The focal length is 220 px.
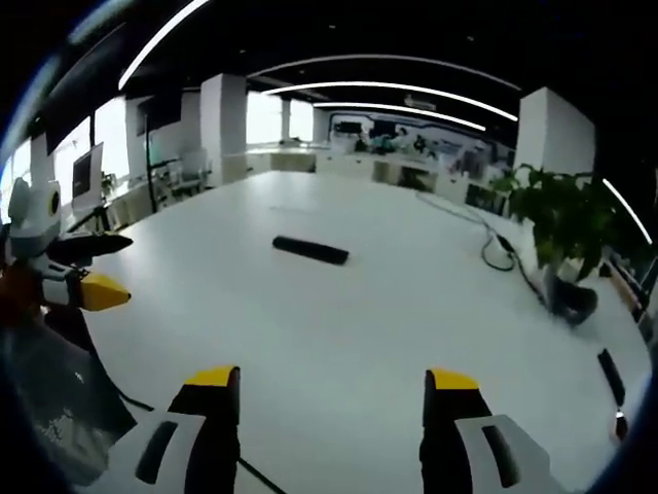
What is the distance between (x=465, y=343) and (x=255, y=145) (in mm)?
4719

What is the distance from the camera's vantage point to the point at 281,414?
16.5 cm

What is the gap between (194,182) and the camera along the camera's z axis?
248.5cm

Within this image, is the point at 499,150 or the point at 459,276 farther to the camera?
the point at 499,150

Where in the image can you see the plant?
[565, 221]

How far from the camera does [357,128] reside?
13.185ft

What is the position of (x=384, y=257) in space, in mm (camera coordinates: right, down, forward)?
(104, -13, 409)

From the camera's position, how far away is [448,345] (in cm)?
23.8

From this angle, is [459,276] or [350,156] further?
[350,156]

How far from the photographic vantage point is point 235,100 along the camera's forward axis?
9.334 ft

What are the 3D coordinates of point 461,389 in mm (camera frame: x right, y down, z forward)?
(59, 56, 73)

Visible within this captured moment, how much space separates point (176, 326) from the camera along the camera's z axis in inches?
9.18

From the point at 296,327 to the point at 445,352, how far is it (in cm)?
19.1

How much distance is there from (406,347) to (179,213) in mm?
747

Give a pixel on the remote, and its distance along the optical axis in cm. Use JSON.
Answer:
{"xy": [308, 250], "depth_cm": 39.9}

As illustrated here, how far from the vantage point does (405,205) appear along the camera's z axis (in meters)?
0.722

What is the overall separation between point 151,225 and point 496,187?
1.027 meters

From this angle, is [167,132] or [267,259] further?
[167,132]

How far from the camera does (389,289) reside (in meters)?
0.330
